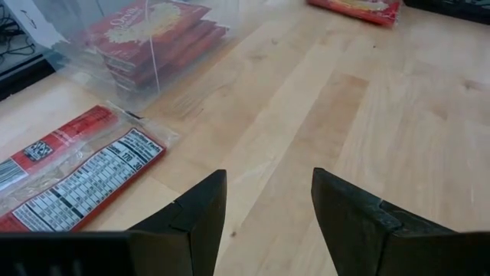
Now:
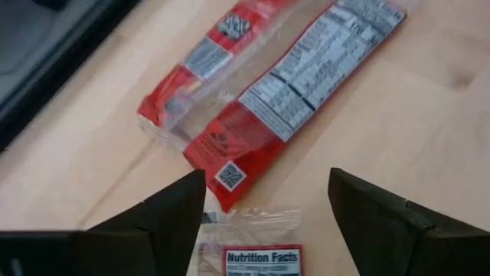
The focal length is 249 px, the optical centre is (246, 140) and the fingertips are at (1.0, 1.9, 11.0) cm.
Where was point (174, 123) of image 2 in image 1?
out of view
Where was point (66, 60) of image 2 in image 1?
out of view
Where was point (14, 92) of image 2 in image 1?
out of view
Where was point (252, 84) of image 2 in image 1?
[30, 199]
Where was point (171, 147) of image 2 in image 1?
out of view
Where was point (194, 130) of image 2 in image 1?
out of view
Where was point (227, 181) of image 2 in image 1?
out of view
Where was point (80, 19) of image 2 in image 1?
out of view
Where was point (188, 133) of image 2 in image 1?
out of view
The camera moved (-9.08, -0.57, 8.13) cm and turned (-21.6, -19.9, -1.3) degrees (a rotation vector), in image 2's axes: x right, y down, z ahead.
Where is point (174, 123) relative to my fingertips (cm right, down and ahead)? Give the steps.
Same point in image 1: out of view, so can't triangulate
Estimated depth ≈ 15.5 cm
Right of the camera = (x − centre x) × depth / focal length = (174 − 246) × 15.5 / 249 = -4.5 cm
Down from the camera = (y − centre y) × depth / focal length = (123 − 140) × 15.5 / 249 = -1.1 cm
From the fingertips = (right, down, depth) − fingertips = (-4.5, -1.1, 15.5) − (1.0, 1.9, 11.0) = (-5.5, -3.0, 4.5) cm
If I closed now, would that point be between the fingertips? no
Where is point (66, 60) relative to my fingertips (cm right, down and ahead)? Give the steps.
Same point in image 1: out of view, so can't triangulate
Estimated depth ≈ 21.6 cm
Right of the camera ≈ -15.9 cm
Down from the camera ≈ -7.0 cm
From the fingertips = (right, down, depth) − fingertips = (-15.9, -7.0, 21.6) − (1.0, 1.9, 11.0) = (-16.9, -8.9, 10.6) cm
If I closed now, would that point be between the fingertips? no
